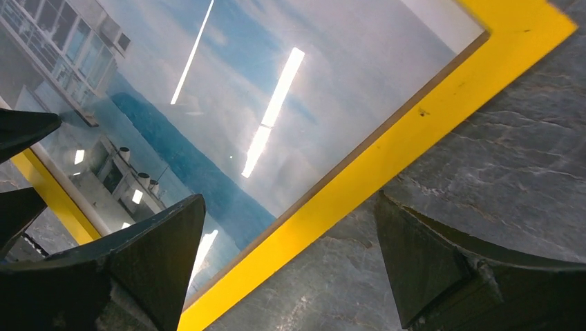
From the viewpoint of this photo, pixel <234, 73> is 191 millimeters away.
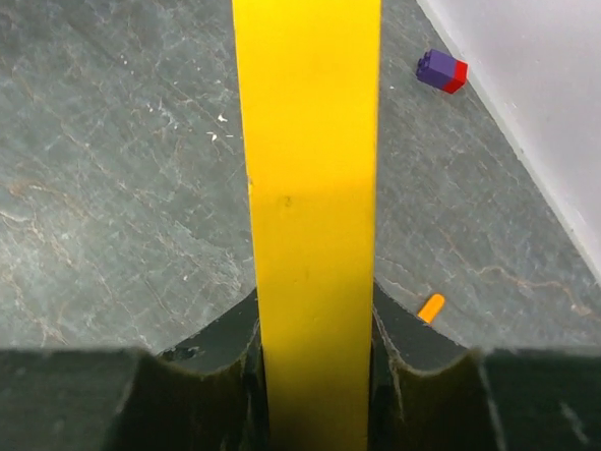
From the viewpoint of this photo, pixel <247, 345> is 81 millimeters away.
